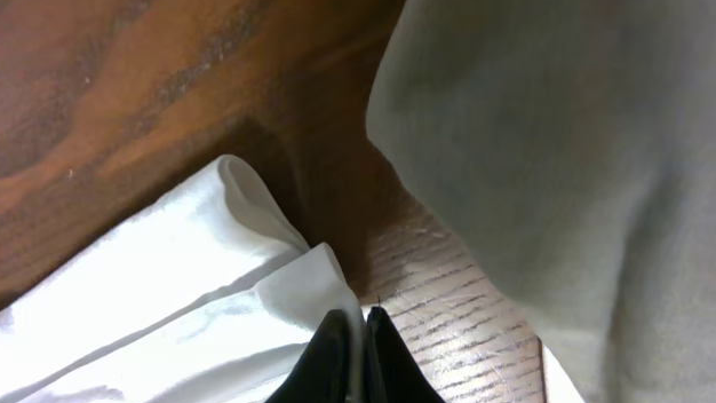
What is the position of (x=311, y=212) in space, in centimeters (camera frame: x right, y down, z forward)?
(-1.4, 0.3, 11.4)

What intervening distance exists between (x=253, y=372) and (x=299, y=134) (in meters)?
0.081

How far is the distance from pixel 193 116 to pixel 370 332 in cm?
8.0

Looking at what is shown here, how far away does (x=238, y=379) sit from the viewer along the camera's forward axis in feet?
0.412

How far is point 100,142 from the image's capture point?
11.5cm

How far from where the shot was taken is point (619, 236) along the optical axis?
0.225ft

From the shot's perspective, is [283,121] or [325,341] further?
[283,121]

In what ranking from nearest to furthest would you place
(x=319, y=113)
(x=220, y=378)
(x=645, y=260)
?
(x=645, y=260) < (x=319, y=113) < (x=220, y=378)

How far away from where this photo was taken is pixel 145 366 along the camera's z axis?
12.9 centimetres

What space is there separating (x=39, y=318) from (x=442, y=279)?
0.461 ft

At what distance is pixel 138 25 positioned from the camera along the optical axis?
10.5cm

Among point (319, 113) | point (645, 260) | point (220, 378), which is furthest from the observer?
point (220, 378)

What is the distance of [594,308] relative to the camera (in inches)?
3.14

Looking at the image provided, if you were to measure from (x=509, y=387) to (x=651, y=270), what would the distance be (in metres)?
0.074

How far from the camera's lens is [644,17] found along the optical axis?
5.2 cm

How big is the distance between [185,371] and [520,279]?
0.374 feet

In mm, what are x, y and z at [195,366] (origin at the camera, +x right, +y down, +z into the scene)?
(-56, 57, 127)

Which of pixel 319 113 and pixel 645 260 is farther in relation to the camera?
pixel 319 113

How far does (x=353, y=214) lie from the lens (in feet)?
0.371

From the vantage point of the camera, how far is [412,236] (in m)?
0.113

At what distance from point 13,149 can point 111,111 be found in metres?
0.038

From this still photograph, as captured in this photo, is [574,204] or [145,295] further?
[145,295]

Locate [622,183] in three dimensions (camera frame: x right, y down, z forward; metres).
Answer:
(0.046, -0.003, 0.064)
